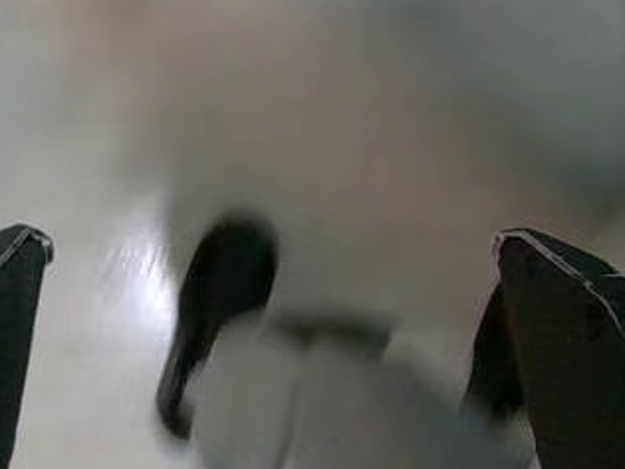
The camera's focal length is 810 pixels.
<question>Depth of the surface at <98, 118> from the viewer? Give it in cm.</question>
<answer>Roughly 60.8 centimetres</answer>
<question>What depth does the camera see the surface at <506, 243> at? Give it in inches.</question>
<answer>Roughly 4.7 inches</answer>
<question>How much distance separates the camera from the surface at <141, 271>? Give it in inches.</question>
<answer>Roughly 24.9 inches</answer>
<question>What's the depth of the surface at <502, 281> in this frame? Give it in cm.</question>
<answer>Roughly 11.9 centimetres</answer>
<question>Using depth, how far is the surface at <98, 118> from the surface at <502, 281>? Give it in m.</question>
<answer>Roughly 0.535 metres</answer>
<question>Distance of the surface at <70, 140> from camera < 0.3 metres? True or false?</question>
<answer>False</answer>
